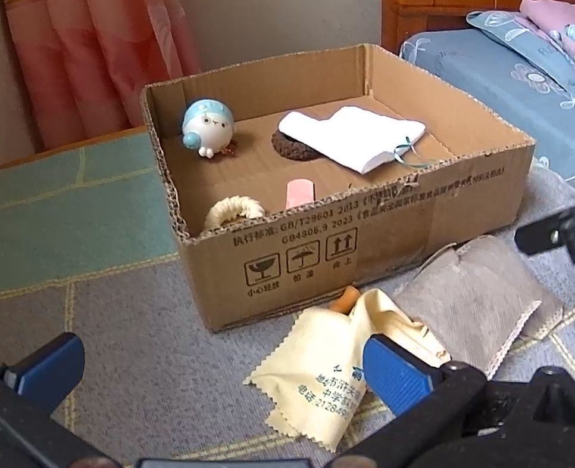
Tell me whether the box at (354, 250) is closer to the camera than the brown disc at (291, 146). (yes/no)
yes
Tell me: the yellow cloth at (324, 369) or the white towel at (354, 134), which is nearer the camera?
The yellow cloth, by the look of it.
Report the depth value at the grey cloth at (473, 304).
245mm, roughly.
